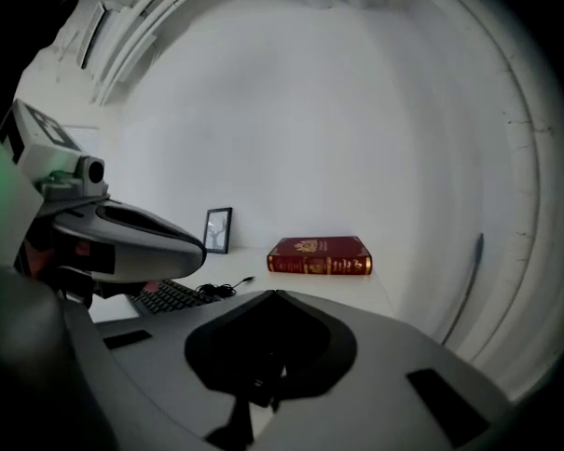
Query: Report the depth value at the point at <375, 252>. Answer in a sentence.
Result: The depth is 44.6 cm.
Query: Tell me by how much the point at <175, 165> is farther from the camera than the point at <270, 97>. Answer in a sentence.
Result: The point at <175, 165> is farther by 24.1 cm.
Query: From the camera's point of view, which is nearer: the point at <293, 285> or the point at <351, 105>? Answer in a sentence.
Result: That would be the point at <293, 285>.
Query: How far is the point at <357, 250> away from the point at <175, 165>? Tell me briefly.
Result: Best guess: 98.6 cm.
Query: Straight-line distance, the point at <355, 266> to the point at <270, 97>? Answer in a sentence.
Result: It's about 64.5 cm.
Query: Please tell me the depth of the point at <355, 266> as seen from the camera. Tell me briefly.
Result: Roughly 30.5 cm.
Query: Work out how far the point at <357, 250> is from the camera's viewpoint. Tell me briefly.
Result: 34.4 cm.
